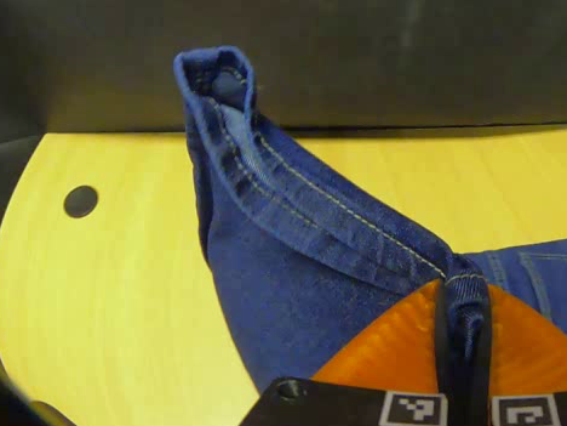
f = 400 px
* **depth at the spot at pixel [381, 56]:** 0.396 m
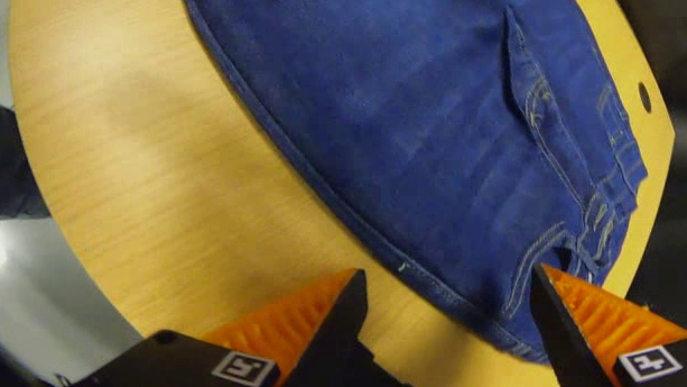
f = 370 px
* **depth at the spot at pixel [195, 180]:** 0.135 m
